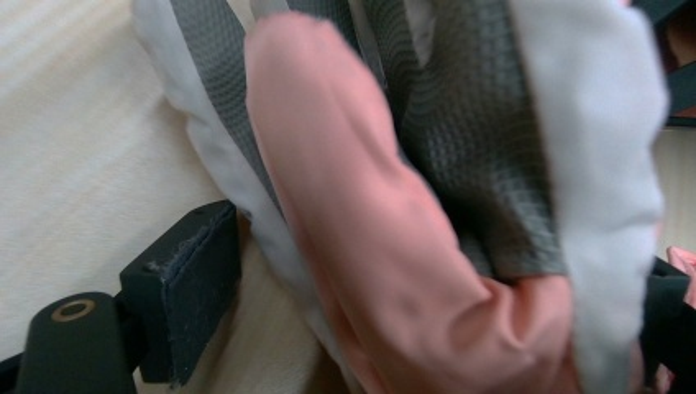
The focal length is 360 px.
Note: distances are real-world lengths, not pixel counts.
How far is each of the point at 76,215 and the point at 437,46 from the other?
0.317 ft

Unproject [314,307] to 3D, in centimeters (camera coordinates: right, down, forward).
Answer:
(-0.8, 2.8, 8.9)

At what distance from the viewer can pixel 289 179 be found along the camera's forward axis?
0.064 meters

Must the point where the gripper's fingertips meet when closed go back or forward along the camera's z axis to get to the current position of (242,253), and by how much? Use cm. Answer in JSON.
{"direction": "back", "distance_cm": 2.1}

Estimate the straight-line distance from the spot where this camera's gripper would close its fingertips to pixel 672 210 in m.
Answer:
0.184

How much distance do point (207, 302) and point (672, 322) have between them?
95 millimetres

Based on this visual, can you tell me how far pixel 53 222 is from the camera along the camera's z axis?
0.294 ft

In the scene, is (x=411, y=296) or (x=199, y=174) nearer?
(x=411, y=296)

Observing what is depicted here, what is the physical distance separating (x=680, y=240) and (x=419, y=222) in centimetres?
20.8

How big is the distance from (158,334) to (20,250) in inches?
2.10

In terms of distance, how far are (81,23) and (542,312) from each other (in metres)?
0.142

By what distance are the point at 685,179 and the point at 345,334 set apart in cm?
24.0

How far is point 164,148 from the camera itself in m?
0.105

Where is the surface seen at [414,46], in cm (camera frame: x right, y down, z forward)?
(1.3, -2.8, 6.6)

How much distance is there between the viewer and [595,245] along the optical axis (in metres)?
0.061

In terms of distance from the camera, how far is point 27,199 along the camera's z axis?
0.292ft

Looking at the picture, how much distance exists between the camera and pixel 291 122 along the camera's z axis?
61mm

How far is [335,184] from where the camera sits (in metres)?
0.060

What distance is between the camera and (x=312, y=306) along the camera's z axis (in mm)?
88

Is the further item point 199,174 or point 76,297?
point 199,174

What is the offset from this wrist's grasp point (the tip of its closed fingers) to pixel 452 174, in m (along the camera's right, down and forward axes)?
(0.009, -0.011, -0.045)

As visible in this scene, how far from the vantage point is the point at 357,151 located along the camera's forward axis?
59mm

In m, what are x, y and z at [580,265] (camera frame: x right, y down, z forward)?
(0.041, 0.012, 0.061)

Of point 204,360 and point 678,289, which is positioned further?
point 204,360

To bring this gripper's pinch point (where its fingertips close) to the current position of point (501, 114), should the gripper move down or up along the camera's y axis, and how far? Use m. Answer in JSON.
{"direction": "up", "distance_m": 0.020}
